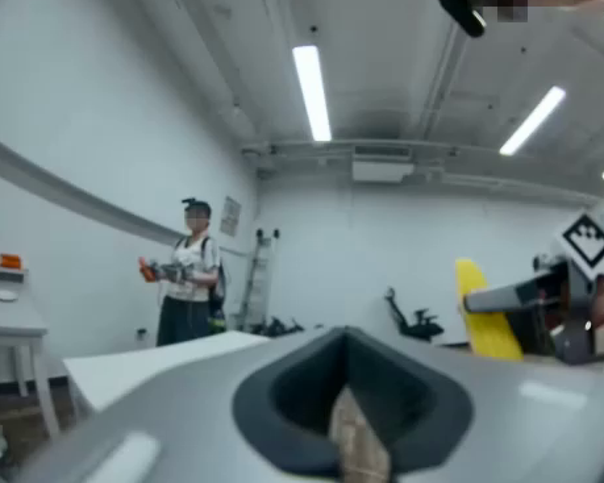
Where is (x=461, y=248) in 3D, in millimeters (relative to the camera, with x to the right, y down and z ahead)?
(2558, 145, 2574)

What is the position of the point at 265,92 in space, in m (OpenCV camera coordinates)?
(-0.549, -1.871, 2.192)

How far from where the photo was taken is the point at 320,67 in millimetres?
1373

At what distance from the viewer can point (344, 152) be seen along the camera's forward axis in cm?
286.5

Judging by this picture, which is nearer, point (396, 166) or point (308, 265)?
point (396, 166)

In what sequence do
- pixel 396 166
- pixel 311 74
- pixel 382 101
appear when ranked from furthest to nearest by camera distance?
pixel 396 166 → pixel 382 101 → pixel 311 74

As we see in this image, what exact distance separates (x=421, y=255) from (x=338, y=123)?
2.429 m

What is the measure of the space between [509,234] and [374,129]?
3095 mm

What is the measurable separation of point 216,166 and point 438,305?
12.503ft

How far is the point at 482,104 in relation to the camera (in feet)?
5.546

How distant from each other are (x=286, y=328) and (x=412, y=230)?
2.534 m

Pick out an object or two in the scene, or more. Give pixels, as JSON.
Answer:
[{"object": "corn cob", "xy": [495, 337]}]

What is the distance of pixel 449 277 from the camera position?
253.8 centimetres

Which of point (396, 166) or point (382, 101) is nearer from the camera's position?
point (382, 101)

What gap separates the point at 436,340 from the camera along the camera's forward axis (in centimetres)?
238.1

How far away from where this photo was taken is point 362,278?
9.514ft

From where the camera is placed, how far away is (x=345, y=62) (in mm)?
1680

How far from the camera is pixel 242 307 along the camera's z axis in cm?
316.6
